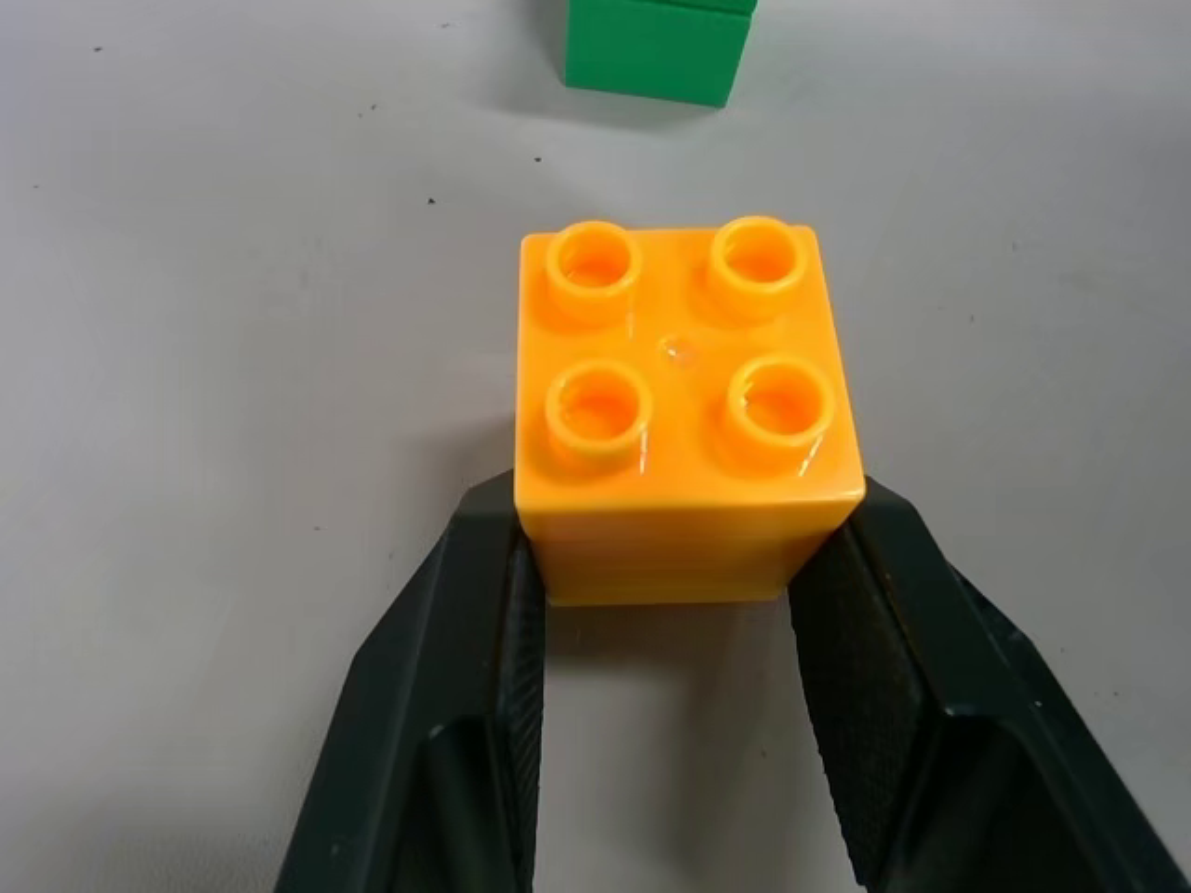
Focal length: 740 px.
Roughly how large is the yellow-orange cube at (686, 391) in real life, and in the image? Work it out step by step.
Physical size: about 4.6 cm
Endpoints: (683, 231), (692, 601)
Size in pixels = sqrt((692 - 683)^2 + (601 - 231)^2) = 370 px
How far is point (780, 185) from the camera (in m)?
0.133
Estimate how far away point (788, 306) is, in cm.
8.0
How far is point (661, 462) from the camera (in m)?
0.073
